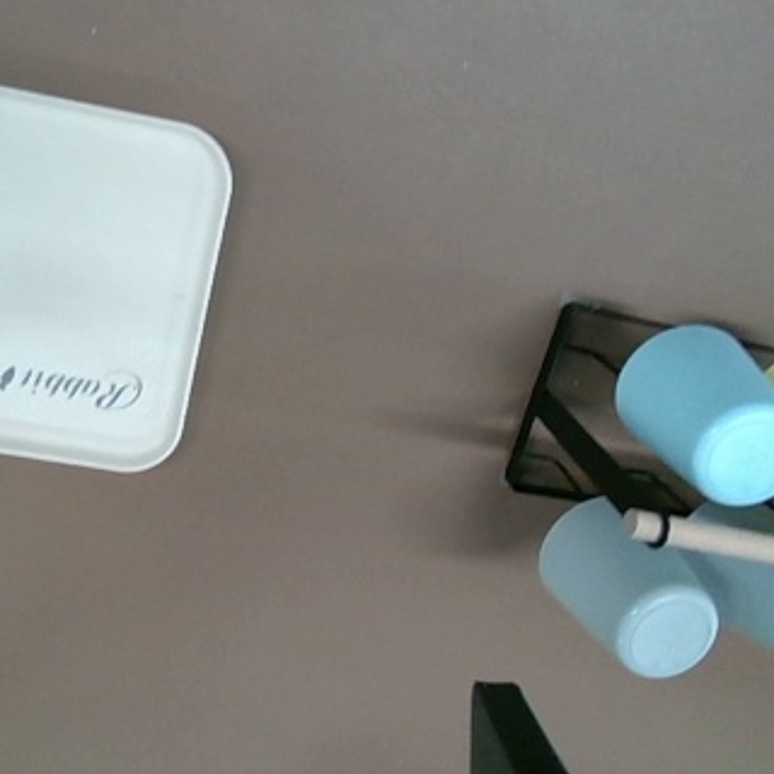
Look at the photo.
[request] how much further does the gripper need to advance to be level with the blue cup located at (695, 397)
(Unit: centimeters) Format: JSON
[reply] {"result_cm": 30.6}
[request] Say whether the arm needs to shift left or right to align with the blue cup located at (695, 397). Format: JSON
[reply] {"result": "right"}
